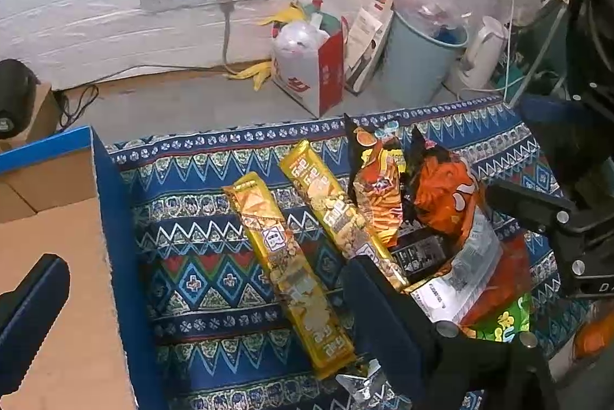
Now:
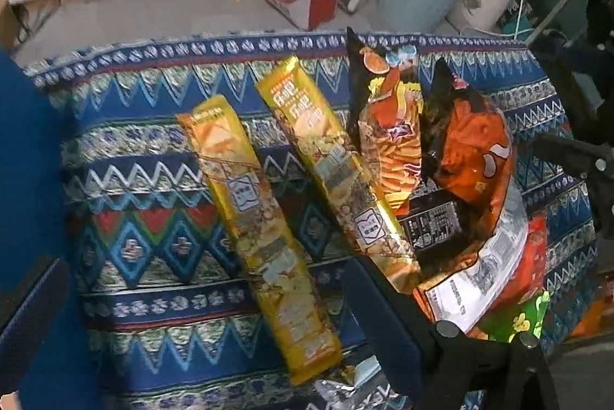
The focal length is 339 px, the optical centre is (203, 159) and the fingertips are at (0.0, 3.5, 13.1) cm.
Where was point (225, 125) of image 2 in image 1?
[258, 193]
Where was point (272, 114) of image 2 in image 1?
[292, 184]
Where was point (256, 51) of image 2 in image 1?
[277, 138]
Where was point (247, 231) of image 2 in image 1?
[277, 264]
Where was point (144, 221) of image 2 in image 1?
[201, 263]
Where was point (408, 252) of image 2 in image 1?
[397, 271]
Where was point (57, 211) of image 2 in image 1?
[132, 258]
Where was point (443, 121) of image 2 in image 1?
[417, 174]
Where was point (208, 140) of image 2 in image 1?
[246, 203]
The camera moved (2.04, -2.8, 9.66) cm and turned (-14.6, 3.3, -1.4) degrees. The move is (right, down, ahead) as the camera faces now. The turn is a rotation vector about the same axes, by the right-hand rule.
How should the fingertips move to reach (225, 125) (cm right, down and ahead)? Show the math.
In image 1: (258, 193)
Lens distortion: small
Without the rotation = (258, 193) rotated by (14.6, -3.3, 1.4) degrees = (239, 107)
Disparity in y = 107 − 125 = -18 px
Pixels from centre = 107 − 159 = -52 px
Depth = (focal length × move down − pixels from centre × move ahead) / disparity = (339 × (-2.8) − (-52) × 9.66) / (-18) = (-949.2 − (-502.32)) / (-18) = -446.88 / (-18) = 24.8 cm
Right of the camera = (x − centre x) × depth / focal length = (225 − 203) × 24.8 / 339 = 1.6 cm
Down from the camera = (y − centre y) × depth / focal length = (125 − 159) × 24.8 / 339 = -2.5 cm
From the fingertips = (right, down, depth) − fingertips = (1.6, -2.5, 24.8) − (0.0, 3.5, 13.1) = (1.6, -6.0, 11.7) cm
Between the fingers? no
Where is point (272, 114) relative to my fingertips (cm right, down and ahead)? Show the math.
In image 1: (292, 184)
Lens distortion: too large to triangulate
Estimated depth ≈ 26.8 cm
Right of the camera ≈ 5.6 cm
Down from the camera ≈ -3.6 cm
From the fingertips = (right, down, depth) − fingertips = (5.6, -3.6, 26.8) − (0.0, 3.5, 13.1) = (5.6, -7.1, 13.7) cm
Between the fingers? no
